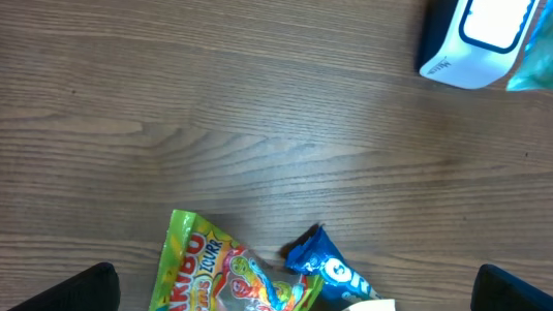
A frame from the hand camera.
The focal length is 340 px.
**Question:** How far is the surface at (309, 140) from where the picture was taken?
**Answer:** roughly 38.5 cm

**Question:** I want to know how far the surface at (141, 94) is from the camera.
**Answer:** roughly 36.3 cm

**Question:** The surface at (244, 278): more than 60 cm from the lens or not?
**Answer:** no

